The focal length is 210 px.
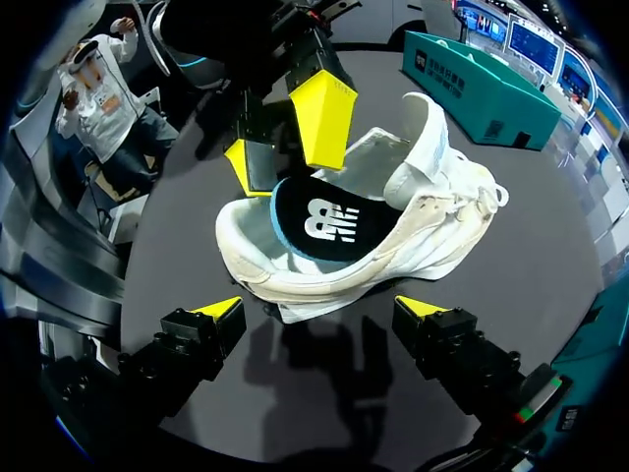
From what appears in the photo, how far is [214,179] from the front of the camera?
28.8 centimetres

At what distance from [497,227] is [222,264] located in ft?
1.147

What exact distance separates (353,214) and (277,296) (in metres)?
0.073

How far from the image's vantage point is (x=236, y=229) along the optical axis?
0.101m

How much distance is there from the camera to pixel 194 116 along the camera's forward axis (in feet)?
1.403

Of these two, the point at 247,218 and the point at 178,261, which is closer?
the point at 247,218

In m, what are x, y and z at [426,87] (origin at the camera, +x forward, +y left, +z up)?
(0.374, -0.260, 0.339)

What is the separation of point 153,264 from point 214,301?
12.9cm

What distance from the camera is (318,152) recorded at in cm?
8.3

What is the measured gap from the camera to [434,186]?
100mm

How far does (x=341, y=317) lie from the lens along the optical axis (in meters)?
0.181

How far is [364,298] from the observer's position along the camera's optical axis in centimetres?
18.7

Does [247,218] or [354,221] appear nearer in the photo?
[247,218]

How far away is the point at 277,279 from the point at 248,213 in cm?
4.1

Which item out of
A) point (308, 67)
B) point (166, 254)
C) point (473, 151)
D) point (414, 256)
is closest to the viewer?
point (308, 67)

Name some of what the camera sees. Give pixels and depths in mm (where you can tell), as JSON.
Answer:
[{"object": "tongue", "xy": [432, 129], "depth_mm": 79}, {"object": "black insole", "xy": [319, 221]}]

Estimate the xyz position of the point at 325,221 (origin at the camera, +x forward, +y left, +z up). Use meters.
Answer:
(0.129, -0.004, 0.003)

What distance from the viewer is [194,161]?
320 millimetres
